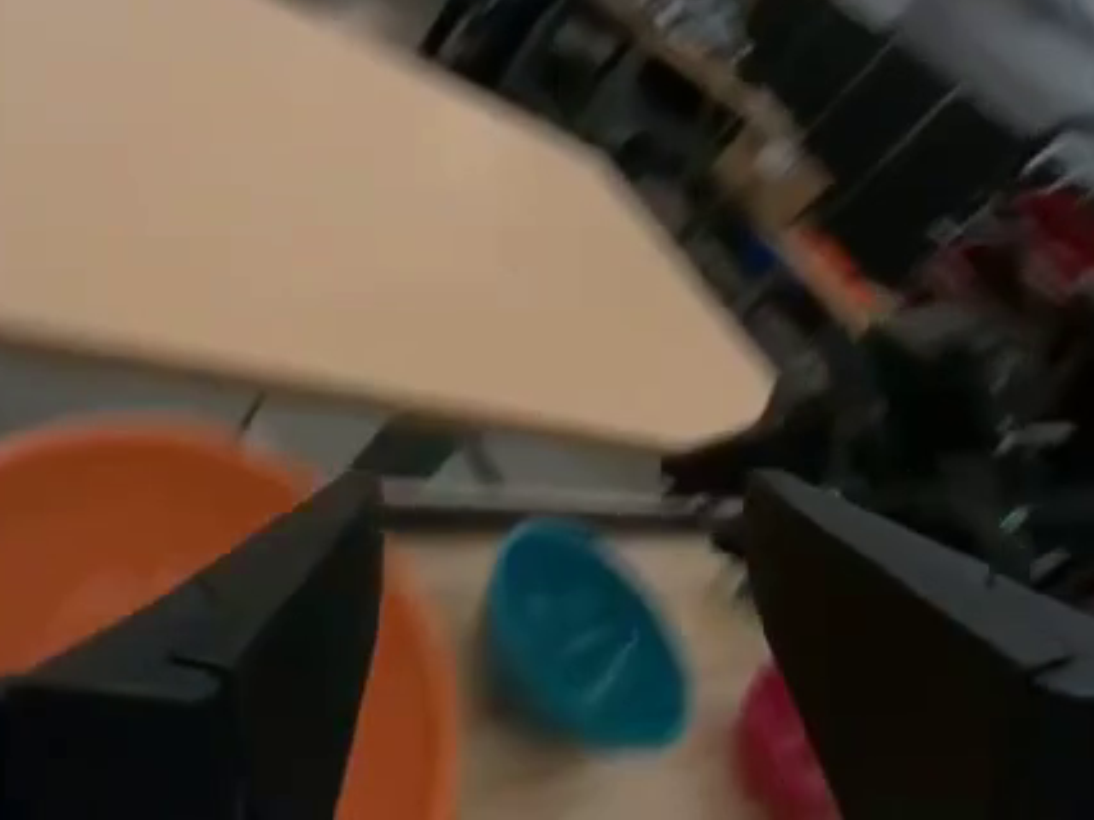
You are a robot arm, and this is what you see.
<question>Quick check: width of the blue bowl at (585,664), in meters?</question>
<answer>0.139 meters</answer>
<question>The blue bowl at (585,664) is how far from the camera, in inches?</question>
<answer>21.3 inches</answer>
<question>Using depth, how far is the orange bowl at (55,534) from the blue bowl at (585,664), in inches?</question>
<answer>13.3 inches</answer>
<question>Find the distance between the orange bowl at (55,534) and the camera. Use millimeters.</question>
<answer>336 millimeters</answer>
